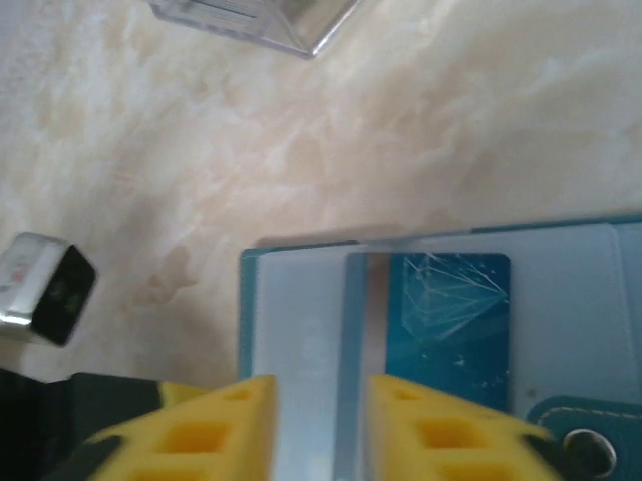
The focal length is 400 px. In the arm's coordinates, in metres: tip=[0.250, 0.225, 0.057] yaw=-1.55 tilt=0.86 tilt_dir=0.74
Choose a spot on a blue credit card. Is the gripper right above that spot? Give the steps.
Blue credit card: pixel (448, 300)
Spot straight below the gripper: (402, 370)
Offset right in the picture ~ 0.016 m
Offset up in the picture ~ 0.023 m
Picture right, in the arm's axes = (cos(yaw), sin(yaw)) = (cos(-1.55), sin(-1.55)) = (0.021, -1.000)
Picture up, in the arm's axes = (-sin(yaw), cos(yaw)) = (1.000, 0.021)
Move = offset right * picture right + offset up * picture up = 0.016 * (0.021, -1.000) + 0.023 * (1.000, 0.021) = (0.023, -0.016) m
Goal = tip + move = (0.250, 0.225) + (0.023, -0.016) = (0.273, 0.209) m
Length of the move = sqrt(0.023**2 + (-0.016)**2) = 0.028 m
Lined up (within 0.02 m)? 0.028 >= 0.02, so no
